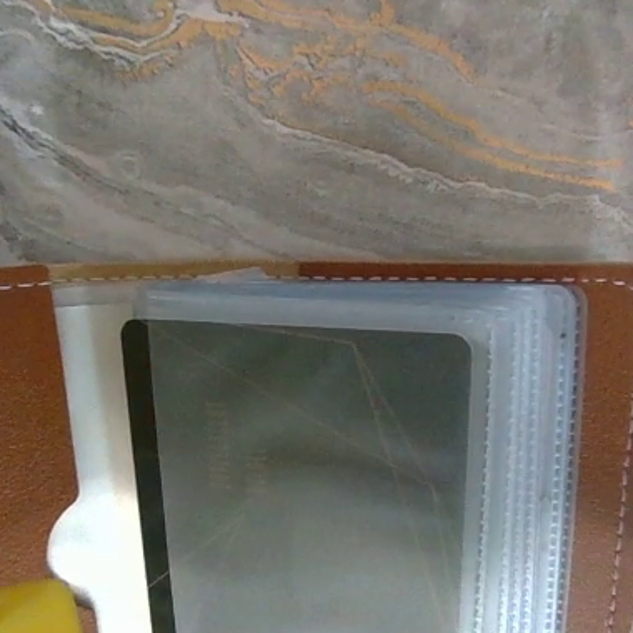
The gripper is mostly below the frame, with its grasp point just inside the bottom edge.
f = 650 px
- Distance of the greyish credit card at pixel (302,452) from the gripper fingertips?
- ~1.0 inches
